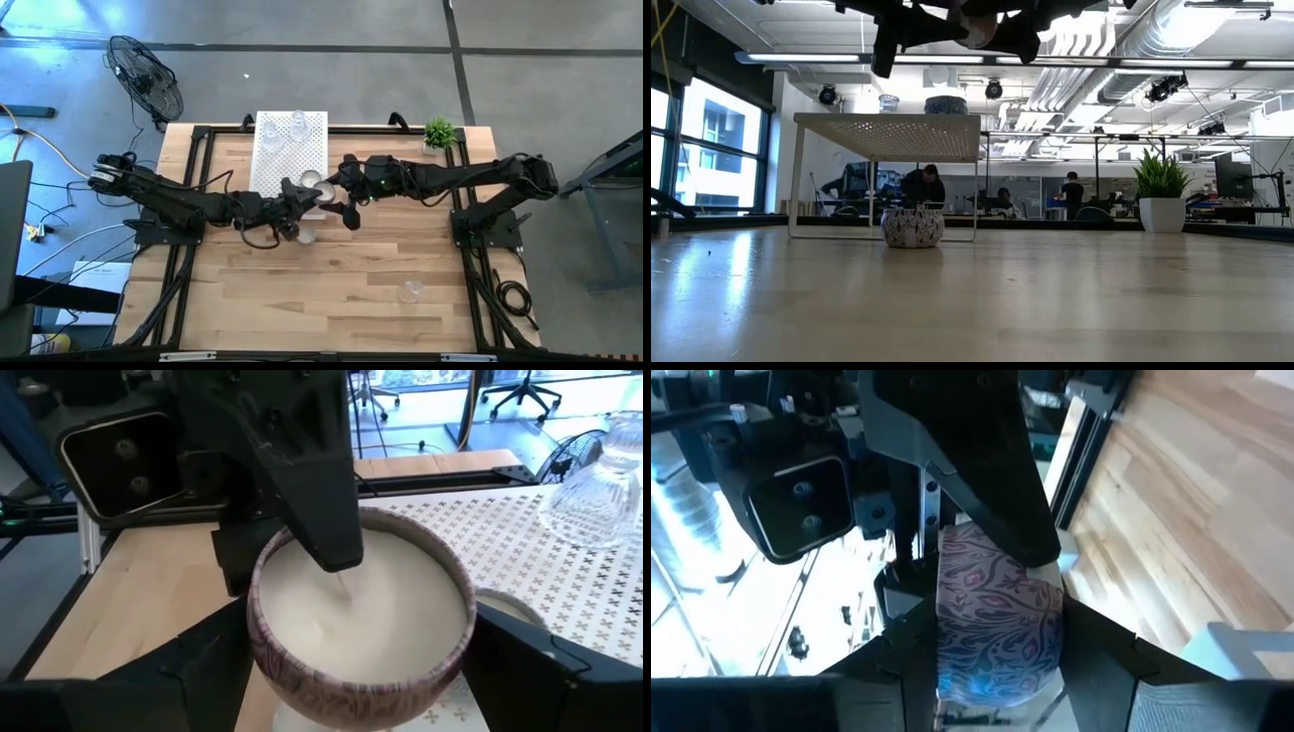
Looking at this photo, is the spot at pixel (x=473, y=488) farther from the camera than the patterned holder located at (x=357, y=611)? Reply YES or NO. -> YES
Between the spot at pixel (x=94, y=457) and the patterned holder located at (x=357, y=611), what's the distance? Measure in millimetres. -> approximately 116 mm
What's the camera depth reading for the spot at pixel (x=545, y=597)? Measure in millimetres. -> approximately 229 mm
How far does the camera sit from the spot at pixel (x=376, y=613)? Measure in millimetres. -> approximately 88 mm
So how far away from us is the spot at pixel (x=94, y=457) in this picture? Measure in millimetres. -> approximately 123 mm
From the viewpoint of this shot, is the spot at pixel (x=508, y=705) under 200 mm away? Reply YES or NO. -> YES
